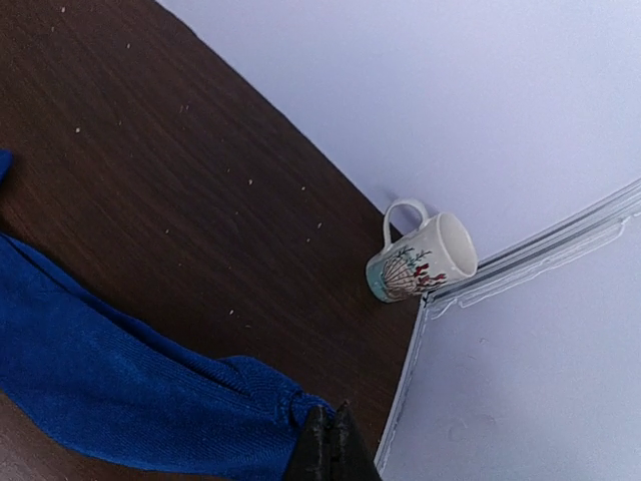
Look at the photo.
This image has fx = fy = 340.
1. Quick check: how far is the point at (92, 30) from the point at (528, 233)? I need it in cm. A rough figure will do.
~75 cm
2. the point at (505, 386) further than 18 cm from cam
yep
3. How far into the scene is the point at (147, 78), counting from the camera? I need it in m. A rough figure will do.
~0.38 m
